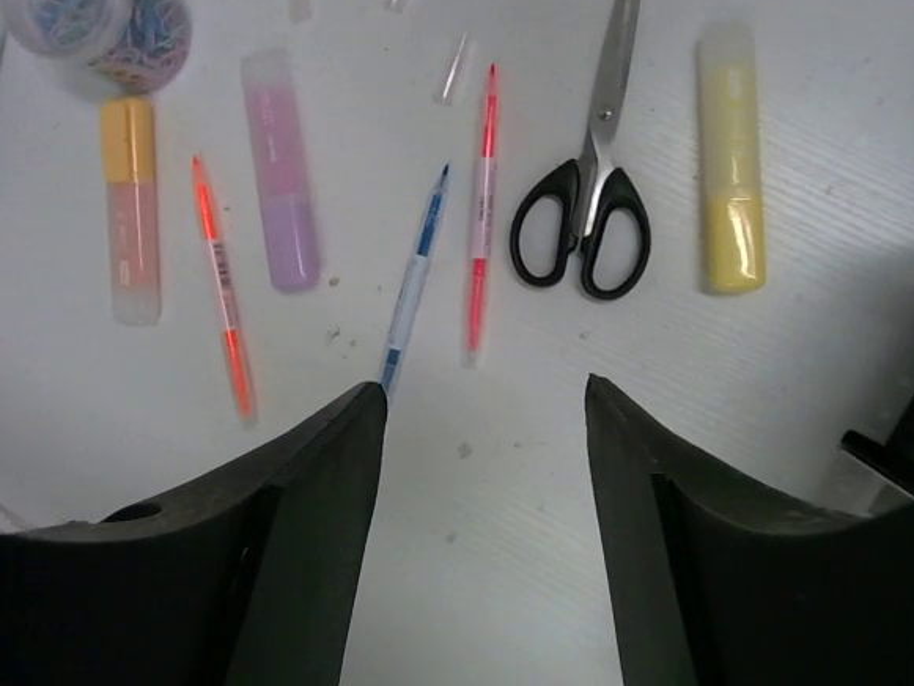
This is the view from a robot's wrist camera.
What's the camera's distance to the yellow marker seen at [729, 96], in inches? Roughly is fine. It's 11 in away.
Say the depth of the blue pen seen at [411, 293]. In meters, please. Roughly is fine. 0.31 m or so.
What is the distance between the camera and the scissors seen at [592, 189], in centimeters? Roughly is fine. About 29 cm from the camera.
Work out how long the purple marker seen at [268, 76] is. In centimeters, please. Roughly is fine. I'd guess 12 cm.
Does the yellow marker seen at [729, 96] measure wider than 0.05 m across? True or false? False
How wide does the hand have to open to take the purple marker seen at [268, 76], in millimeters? The purple marker seen at [268, 76]: about 24 mm.
